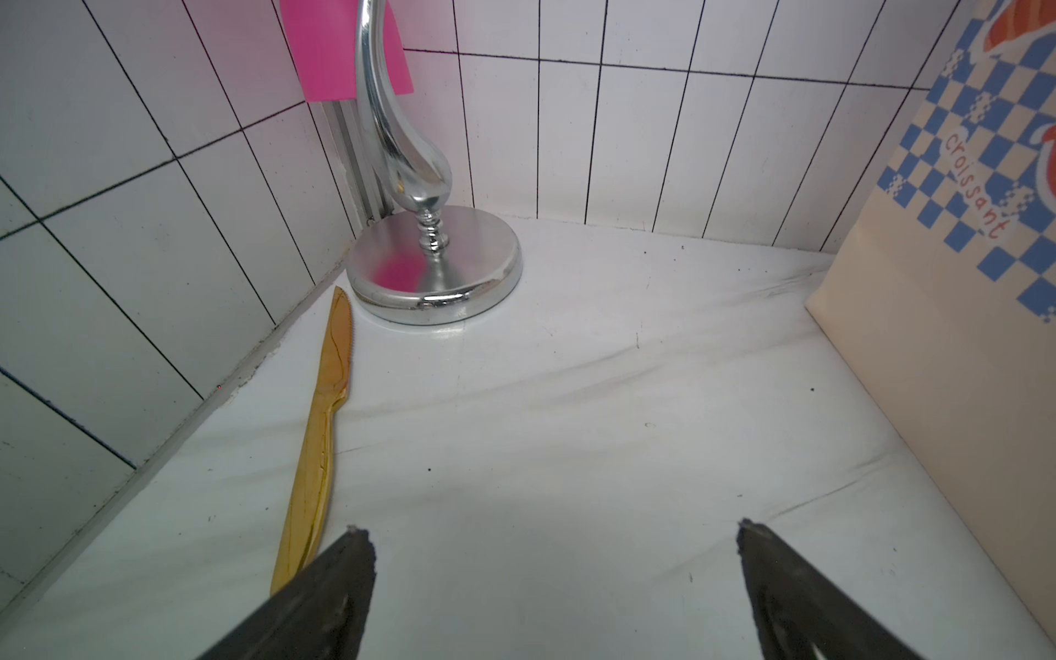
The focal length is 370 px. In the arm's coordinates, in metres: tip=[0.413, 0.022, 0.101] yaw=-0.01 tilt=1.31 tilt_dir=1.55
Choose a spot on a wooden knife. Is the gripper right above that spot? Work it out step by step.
Wooden knife: at (309, 498)
Where the gripper would land: (533, 627)
Error right in the image ≈ -0.111 m
Error up in the image ≈ 0.047 m
Image right, in the arm's axes = (cos(yaw), sin(yaw)) = (cos(-0.01), sin(-0.01)) = (1.000, -0.010)
Image up, in the arm's axes = (-sin(yaw), cos(yaw)) = (0.010, 1.000)
Move = error right × image right + error up × image up = -0.111 × (1.000, -0.010) + 0.047 × (0.010, 1.000) = (-0.111, 0.048) m
Target = tip + move = (0.413, 0.022) + (-0.111, 0.048) = (0.302, 0.070) m
Distance to move = √((-0.111)² + 0.048²) = 0.121 m
Lined up (within 0.02 m)? 0.121 ≥ 0.02, so no
